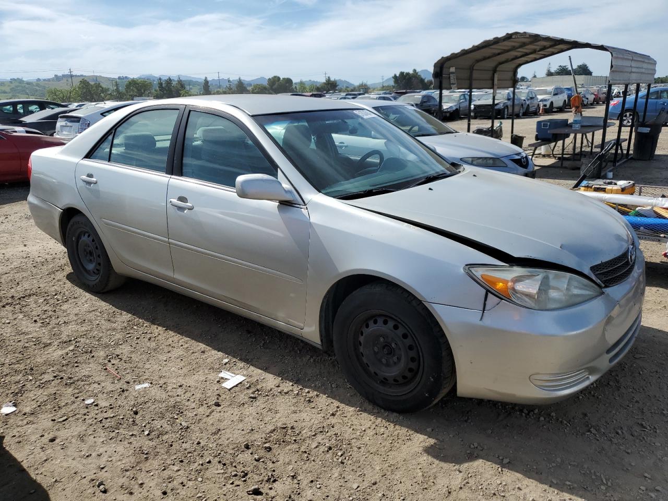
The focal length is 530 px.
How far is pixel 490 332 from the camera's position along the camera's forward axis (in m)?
2.45

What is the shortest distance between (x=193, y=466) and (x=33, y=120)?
58.1 ft

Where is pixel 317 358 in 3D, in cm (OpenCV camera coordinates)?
(-12, 73, 363)

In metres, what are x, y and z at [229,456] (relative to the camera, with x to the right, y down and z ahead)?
(-0.53, 1.04, 2.69)

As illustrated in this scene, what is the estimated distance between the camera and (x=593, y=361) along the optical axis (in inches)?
101

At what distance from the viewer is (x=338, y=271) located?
2879 mm

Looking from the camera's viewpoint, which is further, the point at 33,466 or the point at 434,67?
the point at 434,67

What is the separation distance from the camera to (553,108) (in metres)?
33.9

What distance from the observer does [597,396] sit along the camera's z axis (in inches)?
120

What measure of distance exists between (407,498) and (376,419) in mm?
591

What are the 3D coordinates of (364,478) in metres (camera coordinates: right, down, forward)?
(0.14, 1.07, 2.50)

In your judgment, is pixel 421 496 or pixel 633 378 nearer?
pixel 421 496

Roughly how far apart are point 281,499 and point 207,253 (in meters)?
1.68

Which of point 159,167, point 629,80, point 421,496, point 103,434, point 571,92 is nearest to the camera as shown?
point 421,496

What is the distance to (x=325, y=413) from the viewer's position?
3.02 m

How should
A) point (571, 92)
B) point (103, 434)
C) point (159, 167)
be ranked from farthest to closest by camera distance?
point (571, 92)
point (159, 167)
point (103, 434)

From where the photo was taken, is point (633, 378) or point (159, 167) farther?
point (159, 167)

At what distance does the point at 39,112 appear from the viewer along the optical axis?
691 inches

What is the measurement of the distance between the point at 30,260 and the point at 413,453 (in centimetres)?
498

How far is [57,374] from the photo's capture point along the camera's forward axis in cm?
352

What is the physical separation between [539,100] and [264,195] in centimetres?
3341

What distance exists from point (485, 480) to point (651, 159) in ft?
41.8

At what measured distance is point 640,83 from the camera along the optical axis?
1083cm
